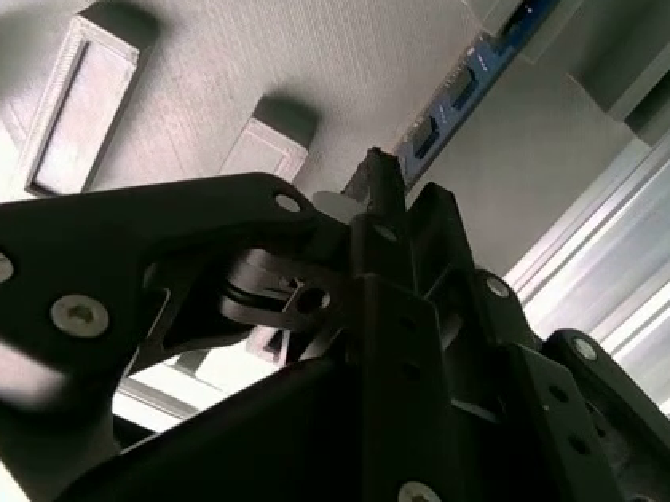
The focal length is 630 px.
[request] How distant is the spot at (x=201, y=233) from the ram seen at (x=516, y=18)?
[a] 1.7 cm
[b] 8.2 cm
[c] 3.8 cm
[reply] [b] 8.2 cm
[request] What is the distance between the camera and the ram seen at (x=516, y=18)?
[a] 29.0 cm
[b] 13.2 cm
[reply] [b] 13.2 cm
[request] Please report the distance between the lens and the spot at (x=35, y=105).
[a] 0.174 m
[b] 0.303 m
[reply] [a] 0.174 m
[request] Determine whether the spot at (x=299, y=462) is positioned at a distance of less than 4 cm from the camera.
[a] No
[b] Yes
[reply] [a] No
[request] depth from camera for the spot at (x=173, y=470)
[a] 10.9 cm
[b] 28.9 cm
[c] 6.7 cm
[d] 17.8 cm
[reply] [c] 6.7 cm
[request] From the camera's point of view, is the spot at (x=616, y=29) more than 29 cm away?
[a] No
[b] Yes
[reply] [a] No
